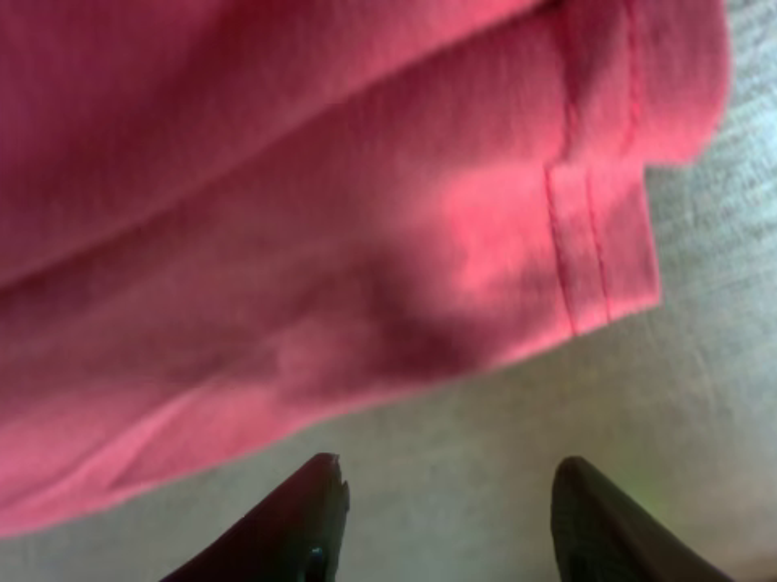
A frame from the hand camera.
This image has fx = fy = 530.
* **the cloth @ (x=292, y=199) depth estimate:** 8 cm
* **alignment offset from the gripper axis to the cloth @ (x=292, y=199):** 2 cm left / 5 cm up
